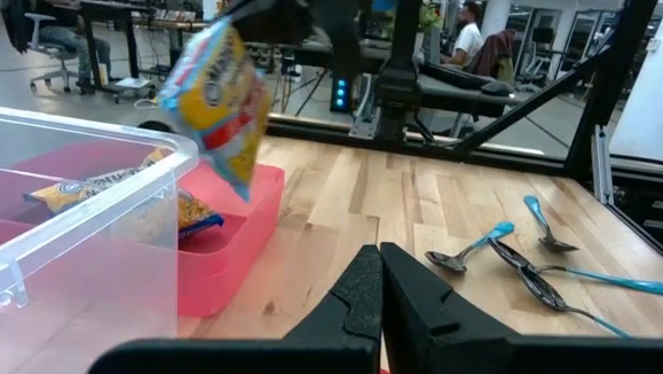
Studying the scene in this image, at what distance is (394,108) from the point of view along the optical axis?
2.400 feet

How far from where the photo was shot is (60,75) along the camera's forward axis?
4.190 meters

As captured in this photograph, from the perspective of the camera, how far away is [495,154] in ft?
2.432

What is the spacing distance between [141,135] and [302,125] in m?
0.587

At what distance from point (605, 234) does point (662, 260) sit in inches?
2.70

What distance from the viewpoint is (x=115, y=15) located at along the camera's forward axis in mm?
4085

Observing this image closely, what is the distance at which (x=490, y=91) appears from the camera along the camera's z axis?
45.48 inches

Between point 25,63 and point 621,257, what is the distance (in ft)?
21.608

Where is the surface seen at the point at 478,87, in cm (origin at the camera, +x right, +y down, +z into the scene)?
(46.5, -31.4, 116.6)

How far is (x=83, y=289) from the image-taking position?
16.9cm

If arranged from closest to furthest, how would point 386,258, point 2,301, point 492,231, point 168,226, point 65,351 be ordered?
point 386,258 → point 2,301 → point 65,351 → point 168,226 → point 492,231

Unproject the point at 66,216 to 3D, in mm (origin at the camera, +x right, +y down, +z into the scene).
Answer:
(-101, 11, 143)

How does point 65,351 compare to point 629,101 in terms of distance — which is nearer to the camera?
point 65,351

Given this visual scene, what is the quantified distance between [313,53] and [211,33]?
3.237ft

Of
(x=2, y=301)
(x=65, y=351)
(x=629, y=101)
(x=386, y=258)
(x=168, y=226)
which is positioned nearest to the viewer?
(x=386, y=258)

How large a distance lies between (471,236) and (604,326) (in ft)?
0.546

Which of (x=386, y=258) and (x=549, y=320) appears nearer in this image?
(x=386, y=258)

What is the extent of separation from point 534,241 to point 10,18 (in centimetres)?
513.7

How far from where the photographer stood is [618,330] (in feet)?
1.068

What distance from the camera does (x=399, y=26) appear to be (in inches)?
25.69

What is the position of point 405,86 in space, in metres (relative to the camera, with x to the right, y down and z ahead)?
(0.140, -0.188, 0.694)

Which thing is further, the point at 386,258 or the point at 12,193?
the point at 12,193

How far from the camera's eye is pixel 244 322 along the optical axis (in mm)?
304
